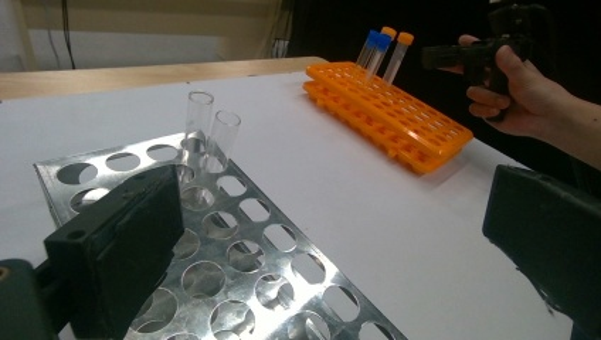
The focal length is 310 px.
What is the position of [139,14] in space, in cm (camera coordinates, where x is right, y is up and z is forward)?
(-71.1, 68.8, 134.9)

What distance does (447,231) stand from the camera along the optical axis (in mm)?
329

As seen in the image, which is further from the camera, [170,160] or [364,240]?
[364,240]

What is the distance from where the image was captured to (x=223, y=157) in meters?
0.194

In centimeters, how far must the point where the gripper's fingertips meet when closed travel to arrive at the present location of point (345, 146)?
30.5

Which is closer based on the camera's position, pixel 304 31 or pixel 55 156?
pixel 55 156

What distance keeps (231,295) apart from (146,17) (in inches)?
62.58

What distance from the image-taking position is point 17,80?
14.47 inches

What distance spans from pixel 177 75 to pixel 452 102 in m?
0.971

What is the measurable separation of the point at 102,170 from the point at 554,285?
20.1 centimetres

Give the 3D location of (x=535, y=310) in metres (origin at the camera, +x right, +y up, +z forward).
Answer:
(0.211, -0.127, 0.274)

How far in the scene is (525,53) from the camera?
1.242 feet

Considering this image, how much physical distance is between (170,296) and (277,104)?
1.181 feet

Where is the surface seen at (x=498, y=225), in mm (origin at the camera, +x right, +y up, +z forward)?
(56, -16, 87)

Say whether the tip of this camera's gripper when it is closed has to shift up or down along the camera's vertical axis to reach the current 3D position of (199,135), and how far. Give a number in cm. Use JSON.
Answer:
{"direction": "up", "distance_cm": 2.6}

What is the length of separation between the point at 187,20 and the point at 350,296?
5.458ft

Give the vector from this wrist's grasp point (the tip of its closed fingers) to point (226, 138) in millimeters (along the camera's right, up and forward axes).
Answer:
(-54, 21, 71)

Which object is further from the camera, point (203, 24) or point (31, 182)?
point (203, 24)

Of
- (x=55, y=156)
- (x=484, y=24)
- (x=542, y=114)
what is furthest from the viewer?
(x=484, y=24)

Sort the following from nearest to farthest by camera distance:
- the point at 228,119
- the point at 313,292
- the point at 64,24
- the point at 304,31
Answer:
1. the point at 313,292
2. the point at 228,119
3. the point at 64,24
4. the point at 304,31

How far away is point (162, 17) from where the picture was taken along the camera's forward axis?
1.418 meters

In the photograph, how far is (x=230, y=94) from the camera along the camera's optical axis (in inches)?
17.35

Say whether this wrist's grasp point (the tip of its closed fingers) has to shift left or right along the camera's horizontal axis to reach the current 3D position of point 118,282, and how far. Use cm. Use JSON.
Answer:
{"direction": "left", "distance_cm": 4.7}

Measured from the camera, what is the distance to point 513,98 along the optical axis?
40.1 centimetres

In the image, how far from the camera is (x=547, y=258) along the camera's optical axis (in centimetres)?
7.3

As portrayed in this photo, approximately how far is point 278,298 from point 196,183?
85mm

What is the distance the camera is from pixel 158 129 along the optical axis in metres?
0.333
